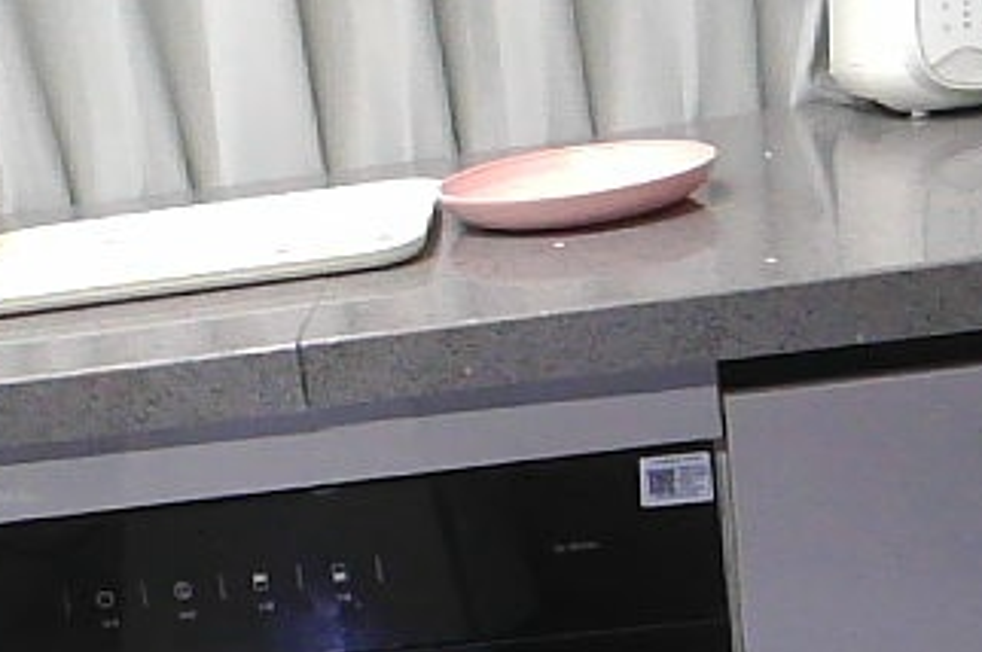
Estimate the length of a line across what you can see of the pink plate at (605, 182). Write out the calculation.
Real size ≈ 18.0 cm
Edge pixels: (443, 201), (710, 170)
Size in pixels = √((710 − 443)² + (201 − 170)²) = 269 px
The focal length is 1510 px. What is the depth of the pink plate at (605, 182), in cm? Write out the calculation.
Depth = focal length × real size / size in pixels = 1510 × 18.0 / 269 = 101.0 cm
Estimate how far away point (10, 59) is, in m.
1.423
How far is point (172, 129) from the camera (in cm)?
147.0
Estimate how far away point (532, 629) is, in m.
0.896
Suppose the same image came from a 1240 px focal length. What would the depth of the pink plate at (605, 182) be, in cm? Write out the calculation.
Depth = focal length × real size / size in pixels = 1240 × 18.0 / 269 = 83.0 cm
